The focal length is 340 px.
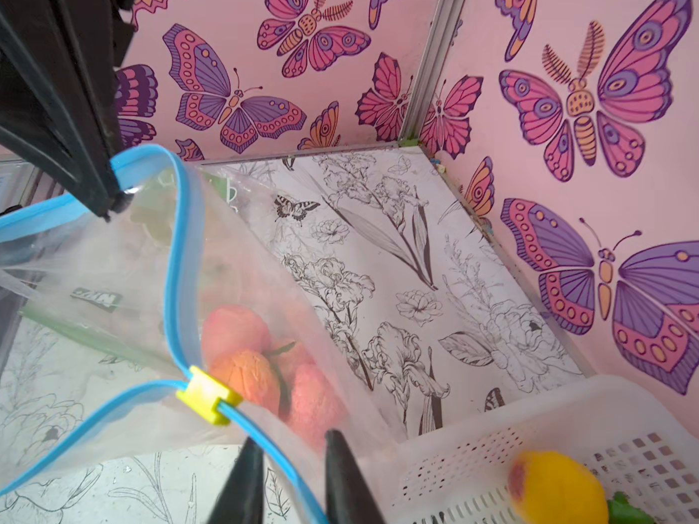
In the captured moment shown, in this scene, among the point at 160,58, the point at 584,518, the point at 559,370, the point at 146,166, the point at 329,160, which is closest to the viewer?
the point at 146,166

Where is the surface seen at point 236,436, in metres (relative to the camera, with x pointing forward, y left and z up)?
(0.354, 0.125, -0.177)

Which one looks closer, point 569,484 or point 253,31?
point 569,484

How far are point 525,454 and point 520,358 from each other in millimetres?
147

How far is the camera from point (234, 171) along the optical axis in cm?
62.2

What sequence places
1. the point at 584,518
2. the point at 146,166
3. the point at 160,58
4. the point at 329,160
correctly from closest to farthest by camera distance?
the point at 146,166, the point at 584,518, the point at 160,58, the point at 329,160

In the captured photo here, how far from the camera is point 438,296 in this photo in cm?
52.0

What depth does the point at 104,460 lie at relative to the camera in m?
0.314

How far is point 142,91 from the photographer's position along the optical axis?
562 millimetres

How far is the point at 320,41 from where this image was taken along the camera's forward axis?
2.025 feet

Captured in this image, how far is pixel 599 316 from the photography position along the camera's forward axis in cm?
49.8

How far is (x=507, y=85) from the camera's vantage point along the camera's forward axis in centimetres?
58.0

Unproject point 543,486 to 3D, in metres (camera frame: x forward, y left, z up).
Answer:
(0.327, -0.164, -0.182)

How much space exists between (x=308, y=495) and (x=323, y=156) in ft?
2.188

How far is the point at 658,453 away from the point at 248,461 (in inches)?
16.27

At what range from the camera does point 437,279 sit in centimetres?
54.0

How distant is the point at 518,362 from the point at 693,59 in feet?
1.100

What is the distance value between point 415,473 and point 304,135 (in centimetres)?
63.8

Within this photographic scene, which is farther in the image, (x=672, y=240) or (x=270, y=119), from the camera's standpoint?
(x=270, y=119)

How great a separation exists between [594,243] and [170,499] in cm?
57.1

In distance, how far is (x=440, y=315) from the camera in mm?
501

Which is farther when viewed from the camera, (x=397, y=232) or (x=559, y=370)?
(x=397, y=232)

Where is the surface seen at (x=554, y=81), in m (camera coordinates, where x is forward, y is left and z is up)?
(0.510, -0.270, 0.228)
